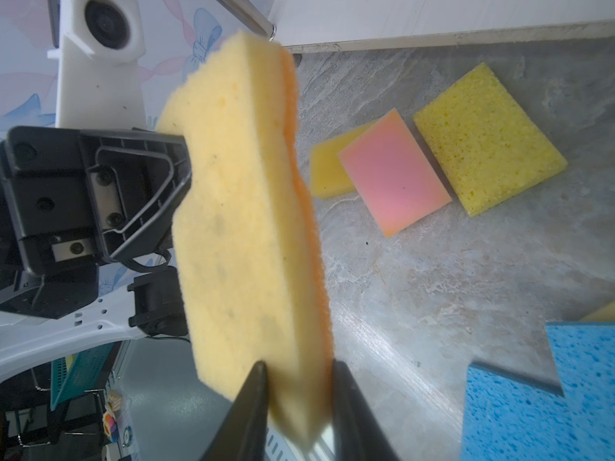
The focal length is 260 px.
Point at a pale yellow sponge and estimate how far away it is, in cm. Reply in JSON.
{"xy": [497, 156], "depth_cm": 23.9}
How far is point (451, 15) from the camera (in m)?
0.235
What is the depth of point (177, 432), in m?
0.508
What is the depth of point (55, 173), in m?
0.132
